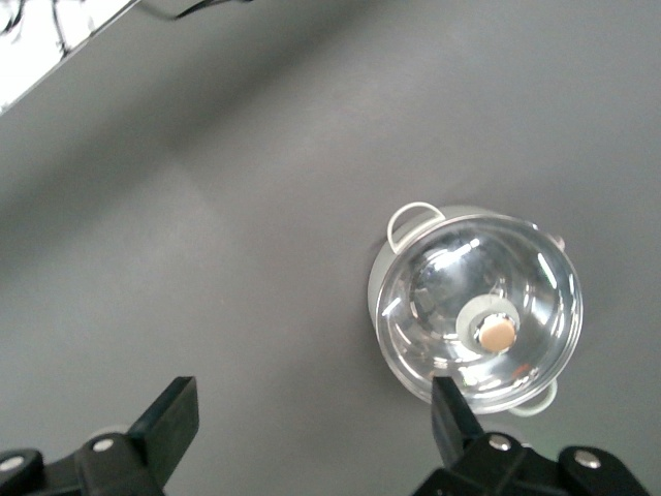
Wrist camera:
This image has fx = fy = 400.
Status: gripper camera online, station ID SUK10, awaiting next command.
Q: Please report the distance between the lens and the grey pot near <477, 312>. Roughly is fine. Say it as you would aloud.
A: four hundred twenty-three millimetres
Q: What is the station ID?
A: SUK10
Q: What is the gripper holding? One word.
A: Nothing
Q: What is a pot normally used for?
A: It is used for cooking food.
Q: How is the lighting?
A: Dim, with bright reflections
